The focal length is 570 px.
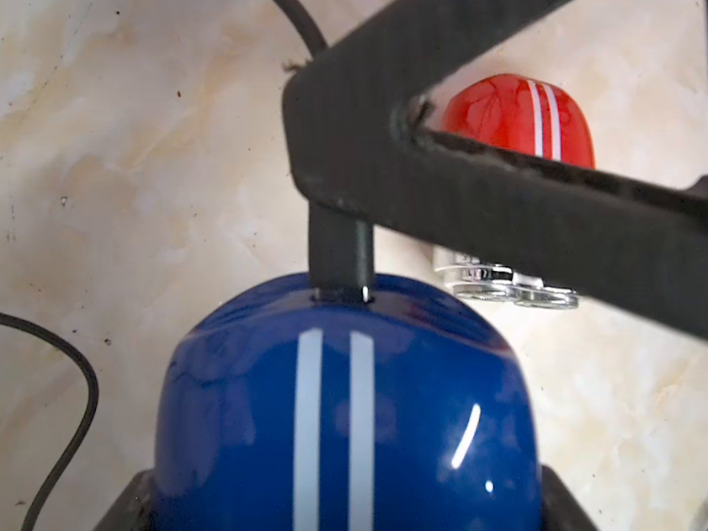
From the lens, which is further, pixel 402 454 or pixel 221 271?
pixel 221 271

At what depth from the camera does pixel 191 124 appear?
169mm

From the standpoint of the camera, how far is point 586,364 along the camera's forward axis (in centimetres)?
21.7

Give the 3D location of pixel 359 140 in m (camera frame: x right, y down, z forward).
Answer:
(0.000, -0.014, 0.066)

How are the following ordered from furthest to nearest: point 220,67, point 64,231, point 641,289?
1. point 220,67
2. point 64,231
3. point 641,289

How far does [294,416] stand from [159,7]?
5.63 inches

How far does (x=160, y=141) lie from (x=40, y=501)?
0.308ft

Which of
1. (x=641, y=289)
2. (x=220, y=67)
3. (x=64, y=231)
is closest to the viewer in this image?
(x=641, y=289)

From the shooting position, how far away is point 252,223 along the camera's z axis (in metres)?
0.174

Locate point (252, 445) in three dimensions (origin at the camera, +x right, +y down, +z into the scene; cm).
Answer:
(-1.3, 2.1, 7.5)

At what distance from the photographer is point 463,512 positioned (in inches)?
2.99

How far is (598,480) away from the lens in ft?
0.702

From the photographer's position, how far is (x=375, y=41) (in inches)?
2.45

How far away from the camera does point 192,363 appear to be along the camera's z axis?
0.266ft

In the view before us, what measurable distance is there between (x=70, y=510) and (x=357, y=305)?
114 millimetres

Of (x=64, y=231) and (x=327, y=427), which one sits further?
(x=64, y=231)

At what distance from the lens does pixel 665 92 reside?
0.815 ft

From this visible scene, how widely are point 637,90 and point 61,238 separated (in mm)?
231

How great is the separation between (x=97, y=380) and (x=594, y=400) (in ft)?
0.557

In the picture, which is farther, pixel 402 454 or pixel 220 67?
pixel 220 67

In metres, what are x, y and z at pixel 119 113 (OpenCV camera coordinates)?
(-0.070, -0.043, 0.161)

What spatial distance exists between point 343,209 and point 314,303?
0.053 ft

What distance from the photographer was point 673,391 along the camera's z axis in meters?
0.232
